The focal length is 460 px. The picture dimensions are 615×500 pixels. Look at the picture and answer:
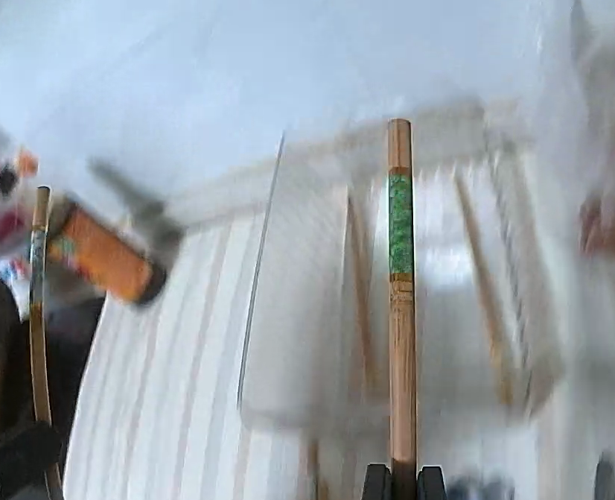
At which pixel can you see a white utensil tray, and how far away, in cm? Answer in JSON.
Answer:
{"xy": [287, 340], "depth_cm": 31.7}

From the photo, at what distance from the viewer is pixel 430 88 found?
370mm

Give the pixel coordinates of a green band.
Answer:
(401, 228)

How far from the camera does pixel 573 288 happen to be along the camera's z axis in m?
0.291

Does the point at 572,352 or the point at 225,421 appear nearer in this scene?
the point at 572,352

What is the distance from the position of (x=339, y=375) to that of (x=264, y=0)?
0.302m

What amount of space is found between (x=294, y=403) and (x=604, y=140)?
275 millimetres

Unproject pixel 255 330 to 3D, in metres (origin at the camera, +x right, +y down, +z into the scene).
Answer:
(-0.032, 0.048, 0.280)

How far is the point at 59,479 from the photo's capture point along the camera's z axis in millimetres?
155

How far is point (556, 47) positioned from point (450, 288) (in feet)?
0.643

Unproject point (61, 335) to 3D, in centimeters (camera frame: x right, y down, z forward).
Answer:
(-38.4, 10.5, 63.4)

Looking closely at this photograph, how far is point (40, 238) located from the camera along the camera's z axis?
0.178 meters

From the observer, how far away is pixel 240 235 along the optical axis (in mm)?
513

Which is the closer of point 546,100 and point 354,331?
point 546,100

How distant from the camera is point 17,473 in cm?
13.1

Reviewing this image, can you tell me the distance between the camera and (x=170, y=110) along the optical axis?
0.432 meters

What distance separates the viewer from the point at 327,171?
46.1 cm

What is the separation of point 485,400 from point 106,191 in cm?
49.3

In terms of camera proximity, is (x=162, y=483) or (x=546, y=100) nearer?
(x=546, y=100)
